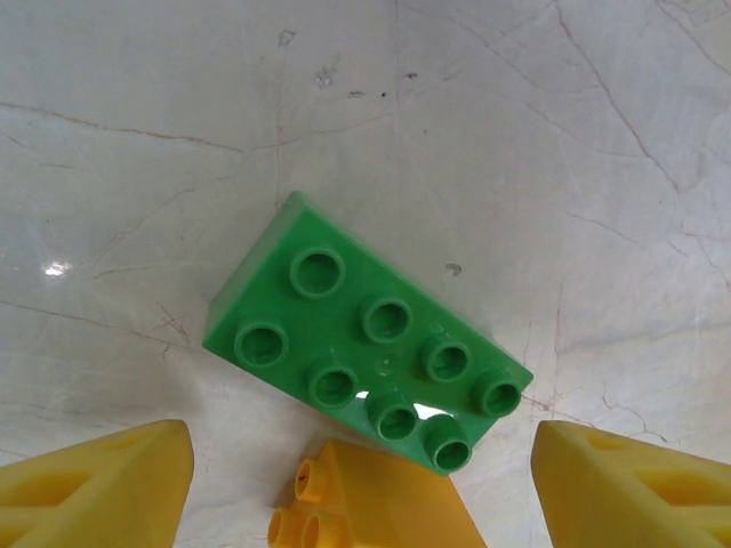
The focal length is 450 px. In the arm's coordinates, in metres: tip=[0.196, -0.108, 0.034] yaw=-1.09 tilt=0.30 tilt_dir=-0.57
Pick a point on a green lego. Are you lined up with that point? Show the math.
Green lego: at (313, 314)
Spot straight below the gripper: (362, 445)
Gap right in the image: about -0.009 m
Gap up in the image: about 0.031 m
Image right, in the arm's axes = (cos(yaw), sin(yaw)) = (cos(-1.09), sin(-1.09)) = (0.462, -0.887)
Image up, in the arm's axes = (-sin(yaw), cos(yaw)) = (0.887, 0.462)
Move = gap right * image right + gap up * image up = -0.009 * (0.462, -0.887) + 0.031 * (0.887, 0.462) = (0.023, 0.022) m
Target = tip + move = (0.196, -0.108) + (0.023, 0.022) = (0.219, -0.086) m
Length of the move = sqrt(0.023^2 + 0.022^2) = 0.032 m
Lined up (within 0.02 m)? 0.032 >= 0.02, so no
